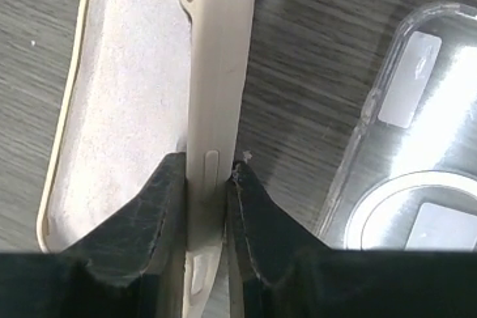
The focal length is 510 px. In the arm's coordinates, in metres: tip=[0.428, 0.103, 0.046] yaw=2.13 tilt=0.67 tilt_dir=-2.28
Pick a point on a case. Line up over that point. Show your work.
Case: at (439, 174)
Going straight down, the gripper lands at: (228, 141)
Gap right in the picture ≈ 0.070 m
Gap up in the picture ≈ -0.006 m
Picture right, in the arm's axes = (cos(yaw), sin(yaw)) = (cos(2.13), sin(2.13)) = (-0.531, 0.848)
Picture up, in the arm's axes = (-sin(yaw), cos(yaw)) = (-0.848, -0.531)
Move = gap right · picture right + gap up · picture up = 0.070 · (-0.531, 0.848) + (-0.006) · (-0.848, -0.531) = (-0.032, 0.063) m
Target = tip + move = (0.428, 0.103) + (-0.032, 0.063) = (0.396, 0.166) m
Distance to move = √((-0.032)² + 0.063²) = 0.071 m
Lined up to begin with (within 0.02 m)? 0.071 ≥ 0.02, so no
